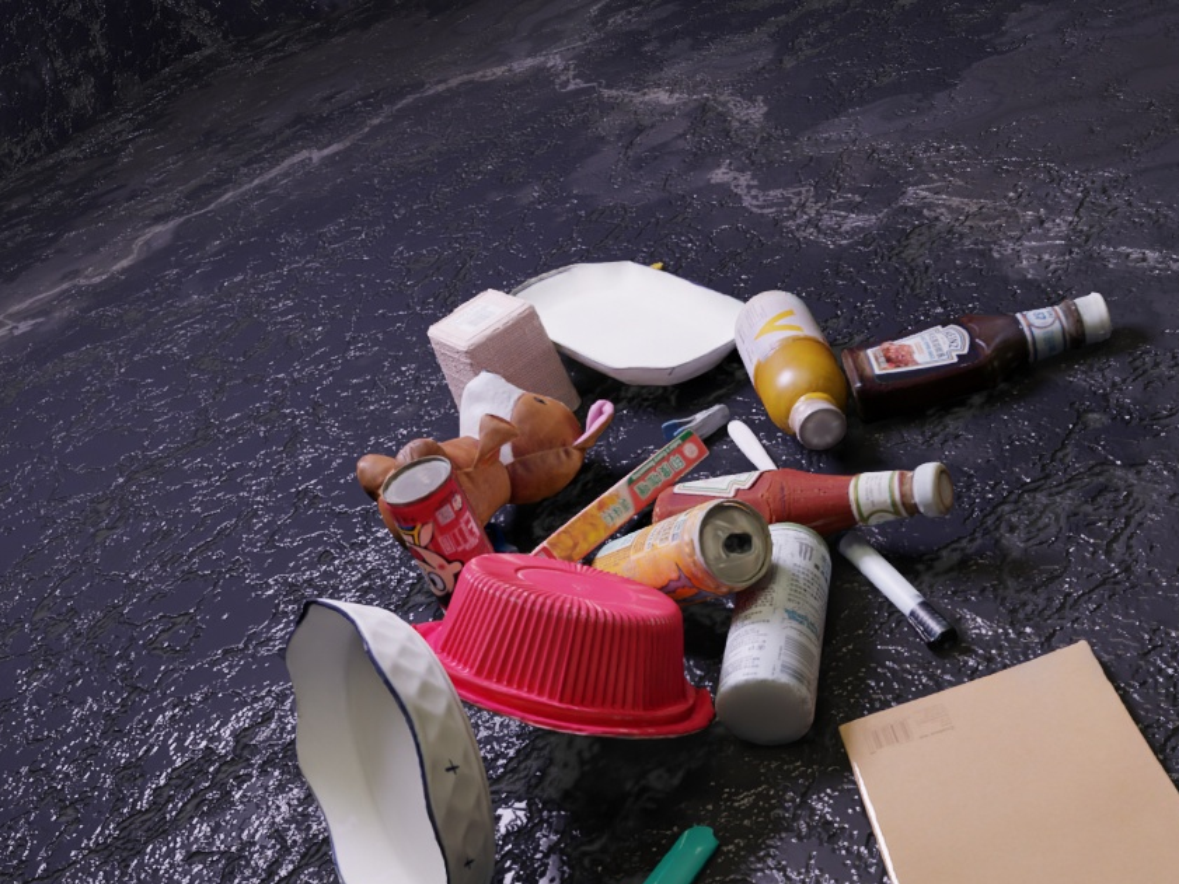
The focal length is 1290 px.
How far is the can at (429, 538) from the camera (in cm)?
92.2
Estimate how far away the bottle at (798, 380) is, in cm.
102.3
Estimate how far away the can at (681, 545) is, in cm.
83.6
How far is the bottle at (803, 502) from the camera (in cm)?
86.7
